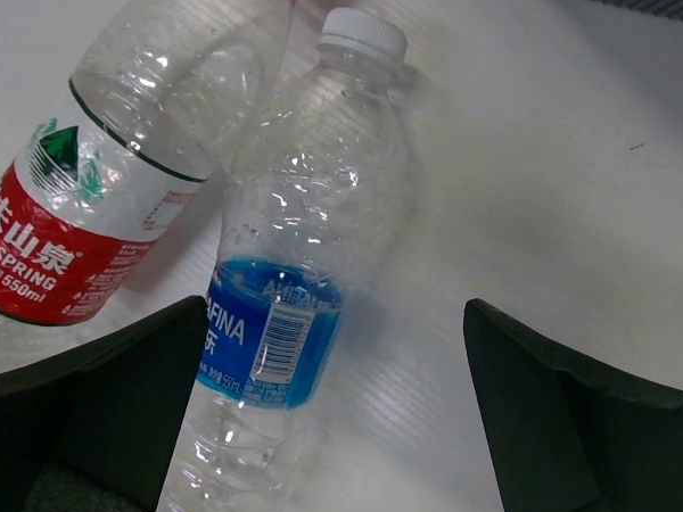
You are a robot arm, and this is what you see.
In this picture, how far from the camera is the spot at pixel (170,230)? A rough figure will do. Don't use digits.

Twenty-three centimetres.

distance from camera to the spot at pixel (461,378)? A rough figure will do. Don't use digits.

Twenty-two centimetres.

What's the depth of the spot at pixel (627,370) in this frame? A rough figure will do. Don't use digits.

Twenty-one centimetres.

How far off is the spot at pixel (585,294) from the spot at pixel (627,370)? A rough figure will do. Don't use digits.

Four centimetres.

